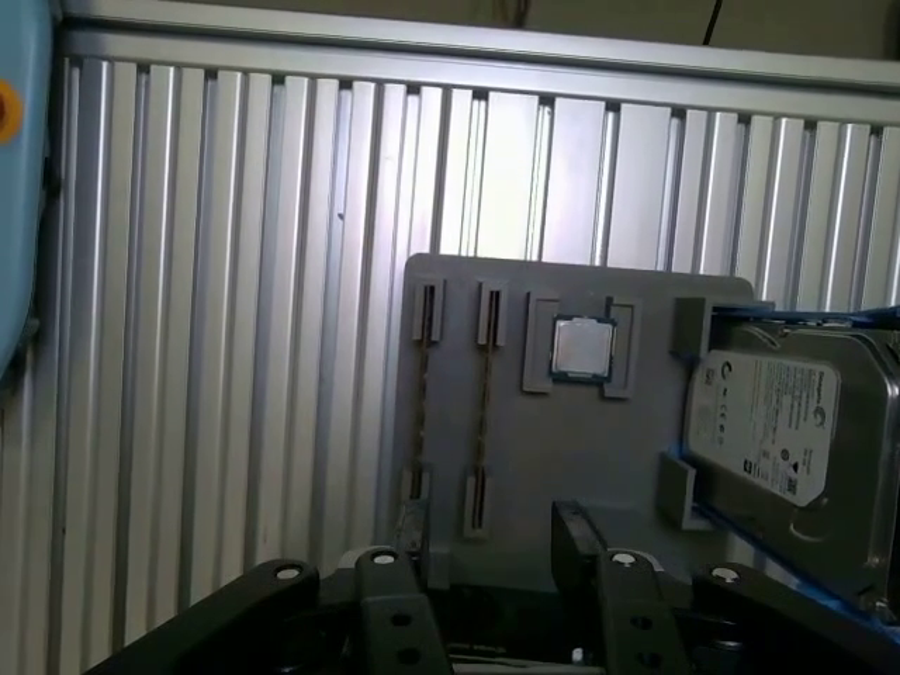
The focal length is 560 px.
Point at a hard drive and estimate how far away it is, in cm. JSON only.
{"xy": [792, 436], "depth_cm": 22.8}
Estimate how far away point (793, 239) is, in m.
0.331
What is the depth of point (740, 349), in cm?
27.0
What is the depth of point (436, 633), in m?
0.084
